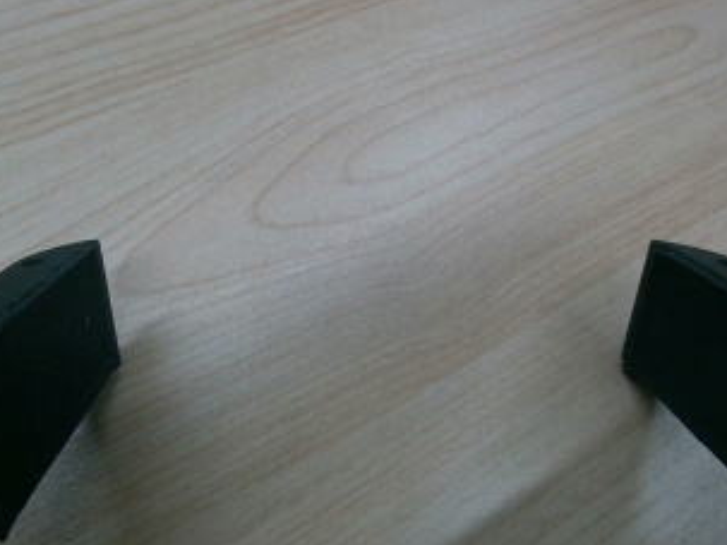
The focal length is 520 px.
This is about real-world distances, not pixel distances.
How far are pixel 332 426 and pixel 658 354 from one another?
0.053m

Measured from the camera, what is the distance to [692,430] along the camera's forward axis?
0.076 meters

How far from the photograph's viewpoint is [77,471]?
0.084 metres

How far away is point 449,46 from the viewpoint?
13.4 cm

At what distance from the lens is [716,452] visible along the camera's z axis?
0.237ft

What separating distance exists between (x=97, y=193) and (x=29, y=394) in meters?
0.059

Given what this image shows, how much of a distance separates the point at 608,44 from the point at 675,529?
0.374 ft

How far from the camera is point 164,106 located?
0.397 ft

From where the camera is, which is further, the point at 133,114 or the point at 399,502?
the point at 133,114

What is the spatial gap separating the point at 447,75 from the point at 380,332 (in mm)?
70

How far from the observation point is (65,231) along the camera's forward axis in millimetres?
104

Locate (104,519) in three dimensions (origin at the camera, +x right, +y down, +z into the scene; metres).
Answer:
(-0.042, 0.040, 0.081)

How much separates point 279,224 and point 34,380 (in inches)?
2.20

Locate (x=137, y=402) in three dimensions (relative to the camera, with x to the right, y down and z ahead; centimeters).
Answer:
(-4.0, 2.3, 8.9)

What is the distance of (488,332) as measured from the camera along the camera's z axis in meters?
0.099

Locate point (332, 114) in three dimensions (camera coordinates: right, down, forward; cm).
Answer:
(-0.7, -3.7, 12.2)

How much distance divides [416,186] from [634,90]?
63 mm

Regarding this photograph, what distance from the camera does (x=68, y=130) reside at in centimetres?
11.6

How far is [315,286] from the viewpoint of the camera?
0.101m

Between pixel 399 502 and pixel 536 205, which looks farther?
pixel 536 205

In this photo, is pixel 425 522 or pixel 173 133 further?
pixel 173 133
